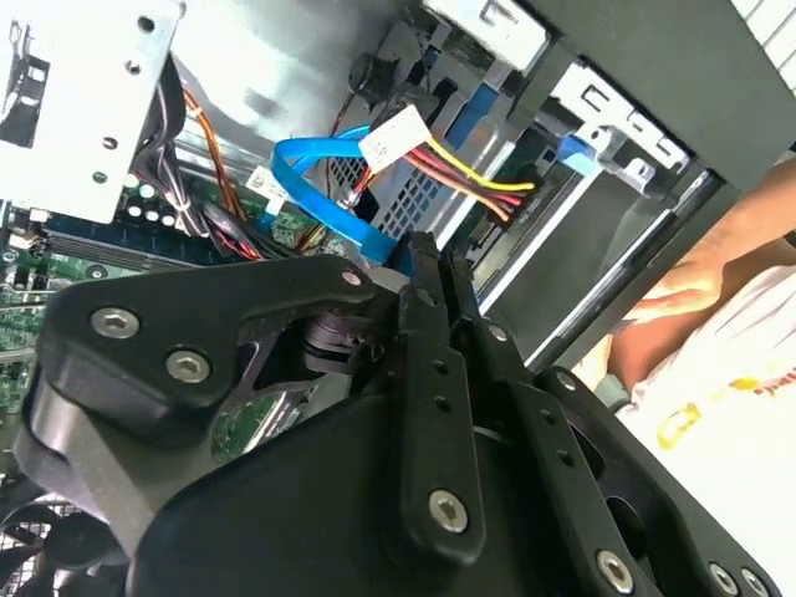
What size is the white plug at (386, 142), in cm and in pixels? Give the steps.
True span ≈ 2.4 cm
Edge pixels: (365, 157), (422, 120)
Span in the image = √((422 − 365)² + (157 − 120)²) = 68 px
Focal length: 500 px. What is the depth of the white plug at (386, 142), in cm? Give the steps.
Distance = focal length × true span / span in the image = 500 × 2.4 / 68 = 17.6 cm
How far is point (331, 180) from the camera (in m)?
0.282
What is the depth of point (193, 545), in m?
0.052
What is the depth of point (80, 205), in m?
0.128
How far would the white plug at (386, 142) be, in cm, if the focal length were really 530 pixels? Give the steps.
Distance = focal length × true span / span in the image = 530 × 2.4 / 68 = 18.7 cm
